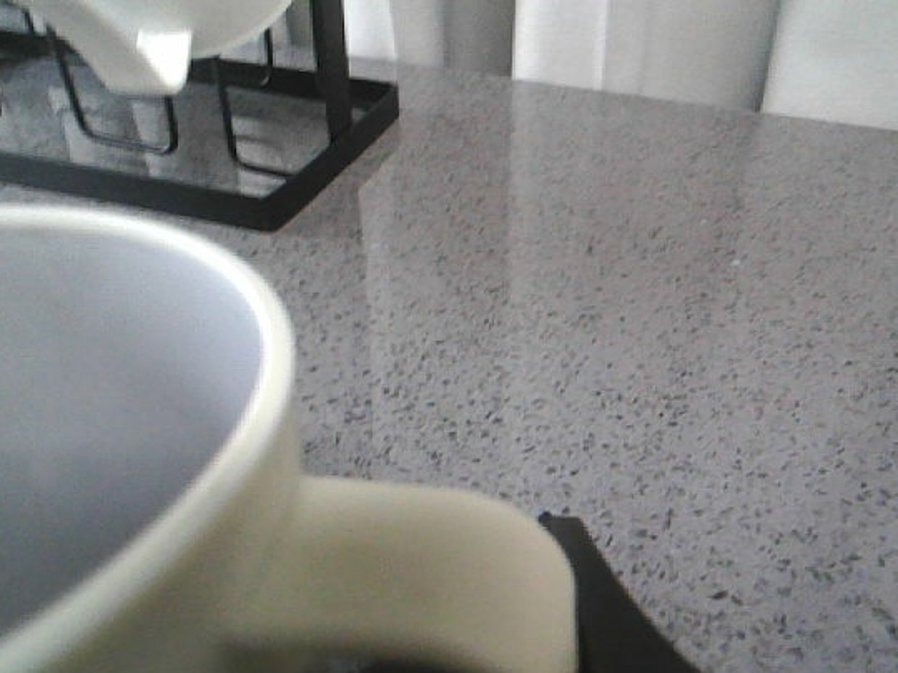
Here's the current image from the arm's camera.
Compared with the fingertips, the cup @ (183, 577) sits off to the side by 2.9 centimeters to the left.
